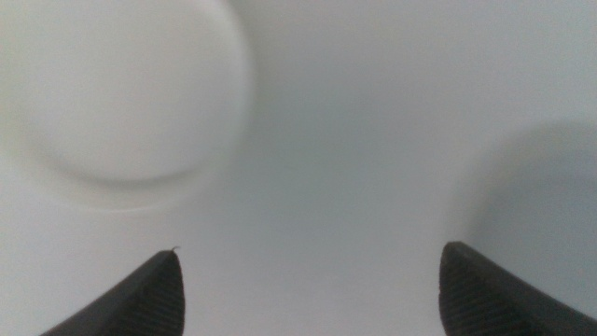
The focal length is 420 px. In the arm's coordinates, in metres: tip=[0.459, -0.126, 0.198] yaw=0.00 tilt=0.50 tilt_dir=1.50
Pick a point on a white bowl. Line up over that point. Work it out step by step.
White bowl: pixel (131, 93)
Spot straight below the gripper: (300, 238)
Error right in the image ≈ -0.117 m
Error up in the image ≈ 0.109 m
Image right, in the arm's axes = (cos(yaw), sin(yaw)) = (cos(0.00), sin(0.00)) = (1.000, 0.000)
Image up, in the arm's axes = (-sin(yaw), cos(yaw)) = (0.000, 1.000)
Move = error right * image right + error up * image up = -0.117 * (1.000, 0.000) + 0.109 * (0.000, 1.000) = (-0.117, 0.109) m
Goal = tip + move = (0.459, -0.126) + (-0.117, 0.109) = (0.342, -0.017) m
Length of the move = sqrt((-0.117)^2 + 0.109^2) = 0.160 m
Lined up before moving (within 0.02 m)? 0.160 >= 0.02, so no
